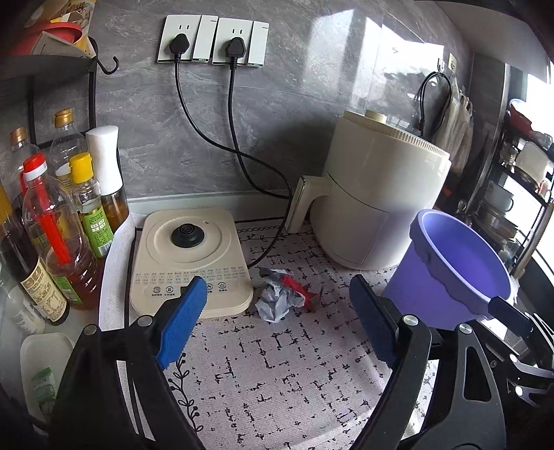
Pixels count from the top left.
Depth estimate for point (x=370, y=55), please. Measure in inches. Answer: Roughly 13.1 inches from the viewpoint.
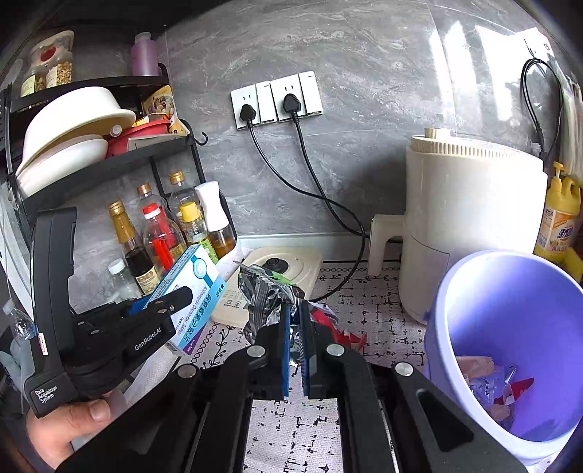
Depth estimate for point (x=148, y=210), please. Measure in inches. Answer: Roughly 13.4 inches from the viewpoint.
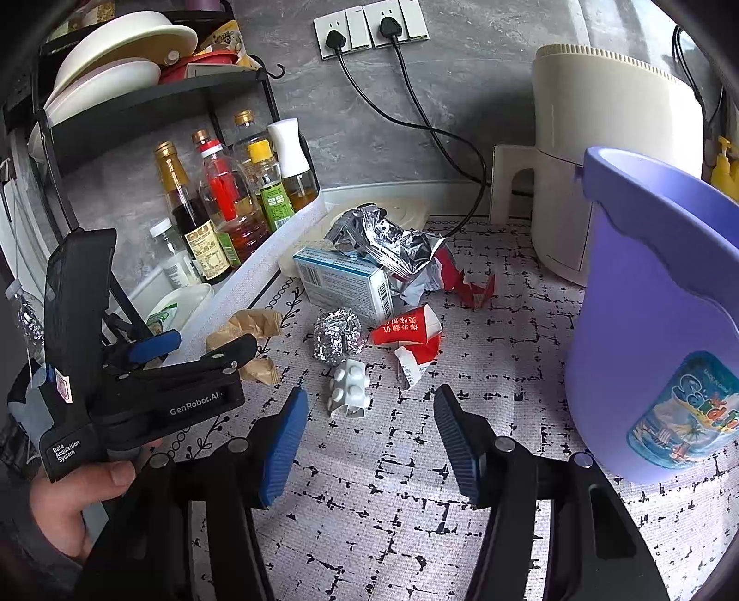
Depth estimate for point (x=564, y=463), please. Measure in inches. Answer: Roughly 2.6 inches from the viewpoint.
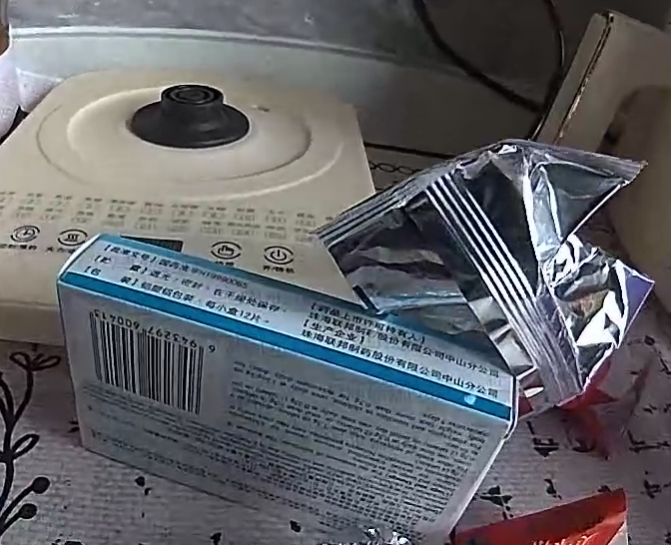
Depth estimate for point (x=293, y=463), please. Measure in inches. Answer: Roughly 5.6 inches from the viewpoint.
